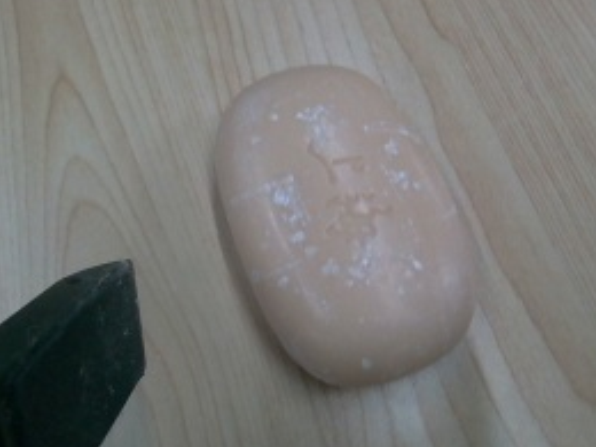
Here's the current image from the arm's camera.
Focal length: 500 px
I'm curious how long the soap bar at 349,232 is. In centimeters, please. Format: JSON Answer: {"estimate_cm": 8.7}
